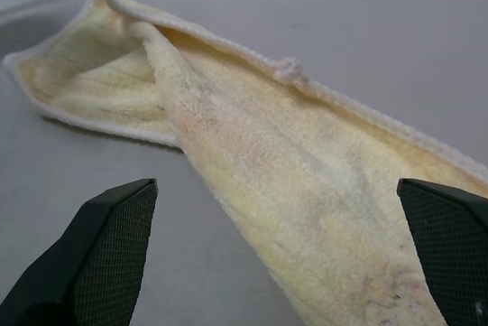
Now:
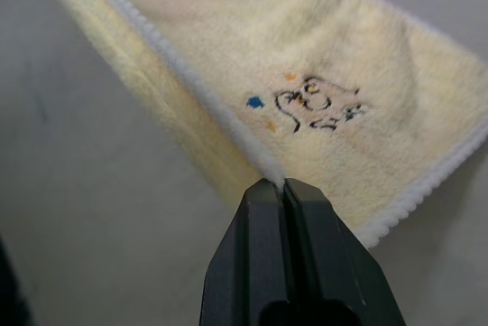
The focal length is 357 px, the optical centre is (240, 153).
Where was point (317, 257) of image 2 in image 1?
on the gripper
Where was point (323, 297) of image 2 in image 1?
on the gripper
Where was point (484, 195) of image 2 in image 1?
out of view
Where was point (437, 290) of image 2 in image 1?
out of view
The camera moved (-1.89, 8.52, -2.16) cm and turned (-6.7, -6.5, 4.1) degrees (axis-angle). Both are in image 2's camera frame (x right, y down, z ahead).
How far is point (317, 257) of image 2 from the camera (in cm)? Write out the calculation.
In image 1: it moves with the camera, so can't triangulate
Estimated depth ≈ 6.5 cm
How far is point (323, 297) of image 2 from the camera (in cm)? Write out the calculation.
In image 1: it moves with the camera, so can't triangulate
Estimated depth ≈ 5.9 cm
